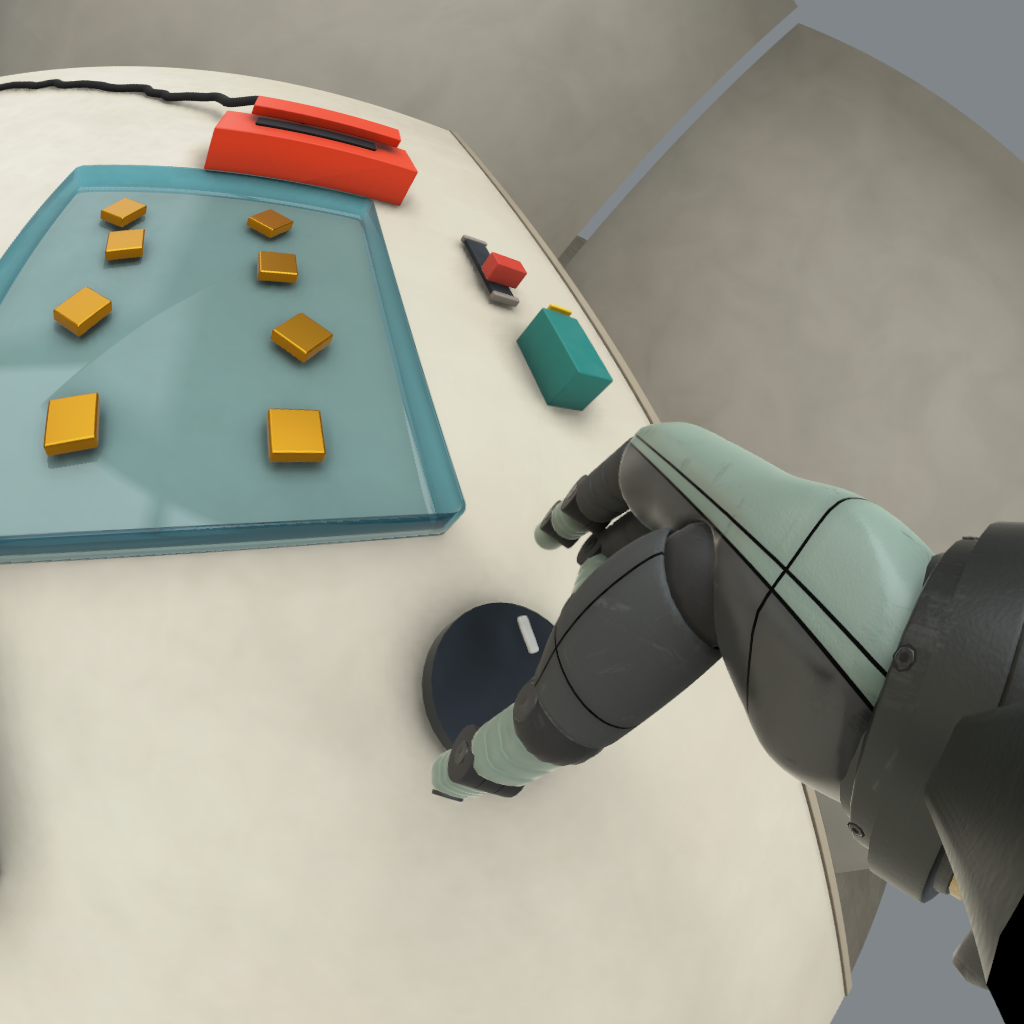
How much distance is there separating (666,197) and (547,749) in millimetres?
2848

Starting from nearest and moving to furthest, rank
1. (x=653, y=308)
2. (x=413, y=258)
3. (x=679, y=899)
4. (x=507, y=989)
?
(x=507, y=989)
(x=679, y=899)
(x=413, y=258)
(x=653, y=308)

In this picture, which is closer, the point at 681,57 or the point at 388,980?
the point at 388,980

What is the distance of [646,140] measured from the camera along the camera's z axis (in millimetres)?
1815

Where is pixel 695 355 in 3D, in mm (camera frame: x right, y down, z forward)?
(935, -797, 2069)

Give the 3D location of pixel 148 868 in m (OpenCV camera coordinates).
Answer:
(-0.154, 0.151, 0.101)

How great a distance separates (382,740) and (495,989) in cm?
16.1

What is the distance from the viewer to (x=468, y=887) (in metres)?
0.174

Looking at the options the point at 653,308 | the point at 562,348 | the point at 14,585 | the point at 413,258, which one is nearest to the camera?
the point at 14,585

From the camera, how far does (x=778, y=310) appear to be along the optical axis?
168.6 centimetres

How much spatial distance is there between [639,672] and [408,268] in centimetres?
45.3

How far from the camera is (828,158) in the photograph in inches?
50.70

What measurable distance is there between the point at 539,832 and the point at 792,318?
2180 mm

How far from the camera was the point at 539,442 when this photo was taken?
381mm

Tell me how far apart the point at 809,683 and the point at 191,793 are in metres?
0.222

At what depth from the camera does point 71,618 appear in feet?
0.435

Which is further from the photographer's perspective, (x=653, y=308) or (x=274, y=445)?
(x=653, y=308)

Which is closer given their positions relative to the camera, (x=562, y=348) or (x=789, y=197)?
(x=562, y=348)

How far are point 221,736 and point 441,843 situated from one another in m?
0.118

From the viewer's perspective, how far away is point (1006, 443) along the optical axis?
3.078 ft

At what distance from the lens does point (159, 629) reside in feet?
0.524

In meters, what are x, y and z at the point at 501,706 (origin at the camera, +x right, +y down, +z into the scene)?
(-0.006, 0.103, 0.222)

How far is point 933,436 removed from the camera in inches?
47.24
